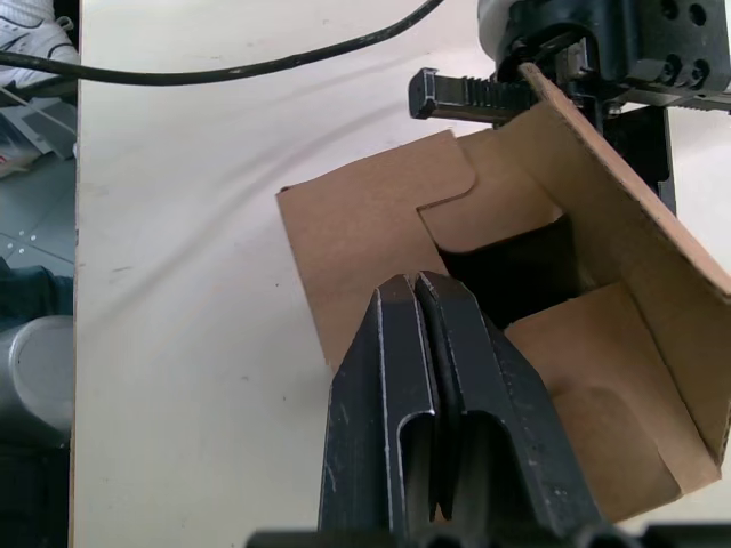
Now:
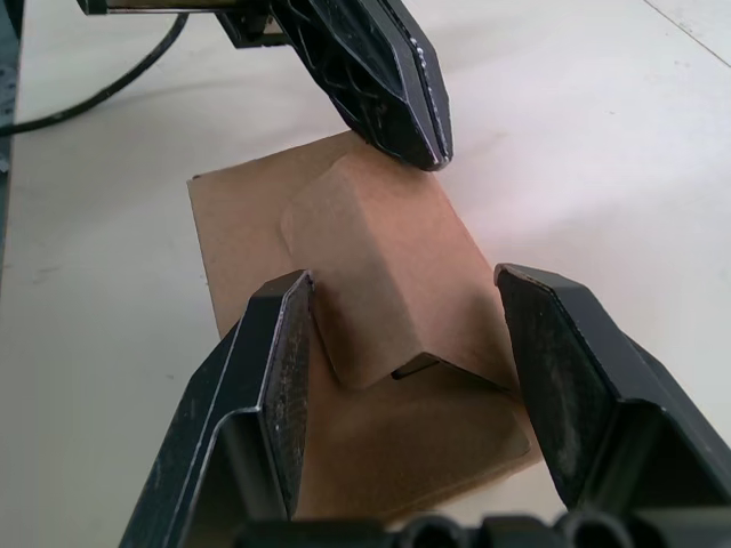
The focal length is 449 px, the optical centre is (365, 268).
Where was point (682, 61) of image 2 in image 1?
out of view
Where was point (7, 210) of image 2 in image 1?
[78, 208]
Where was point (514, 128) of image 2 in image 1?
hidden
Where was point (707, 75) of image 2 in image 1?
out of view
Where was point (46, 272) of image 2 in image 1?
[119, 271]
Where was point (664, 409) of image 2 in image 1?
on the gripper
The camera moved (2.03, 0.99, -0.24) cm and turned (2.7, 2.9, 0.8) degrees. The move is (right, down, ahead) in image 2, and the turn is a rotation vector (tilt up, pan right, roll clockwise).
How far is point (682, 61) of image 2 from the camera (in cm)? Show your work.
Match in image 1: out of view, so can't triangulate
Depth ~ 23.8 cm
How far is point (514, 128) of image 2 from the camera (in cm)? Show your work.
Match in image 1: hidden, so can't triangulate
Depth ~ 21.4 cm
